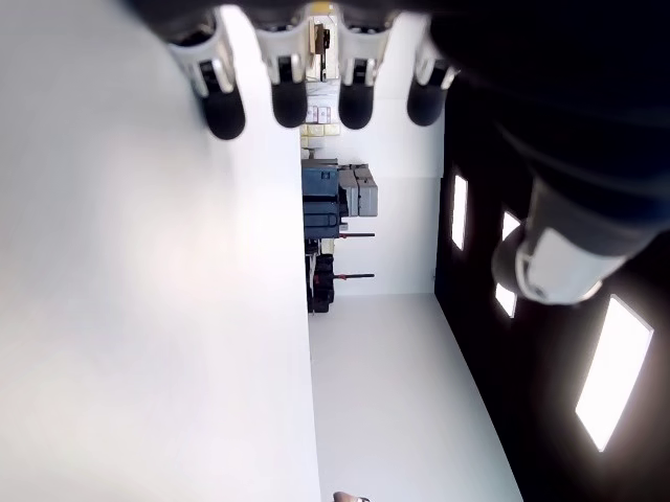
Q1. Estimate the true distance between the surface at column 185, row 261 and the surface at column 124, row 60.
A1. 2.4in.

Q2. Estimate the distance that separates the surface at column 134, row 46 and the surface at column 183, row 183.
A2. 1.9in.

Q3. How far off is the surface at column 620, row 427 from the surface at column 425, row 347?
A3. 81.8in.

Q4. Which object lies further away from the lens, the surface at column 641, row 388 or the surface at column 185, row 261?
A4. The surface at column 641, row 388.

